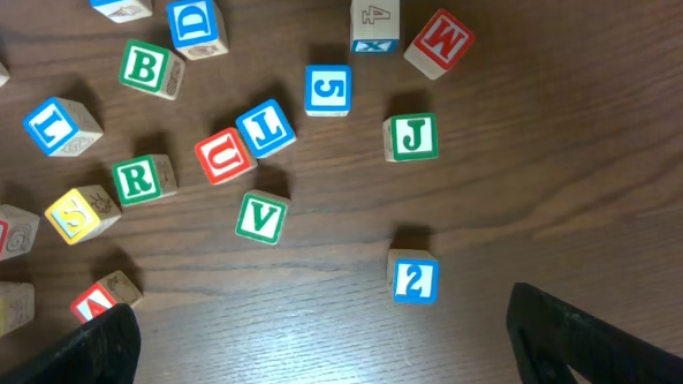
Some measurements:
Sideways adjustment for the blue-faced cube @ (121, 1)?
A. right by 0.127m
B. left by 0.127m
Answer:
B.
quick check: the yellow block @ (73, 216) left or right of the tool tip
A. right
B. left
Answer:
B.
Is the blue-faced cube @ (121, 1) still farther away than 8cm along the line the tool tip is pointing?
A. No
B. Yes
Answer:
B.
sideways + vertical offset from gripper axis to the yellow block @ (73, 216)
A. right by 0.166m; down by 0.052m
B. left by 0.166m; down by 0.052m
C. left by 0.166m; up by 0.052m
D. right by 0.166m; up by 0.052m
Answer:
B.
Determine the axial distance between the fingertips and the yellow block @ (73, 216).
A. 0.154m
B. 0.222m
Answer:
A.
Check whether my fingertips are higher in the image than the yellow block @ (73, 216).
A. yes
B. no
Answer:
B.
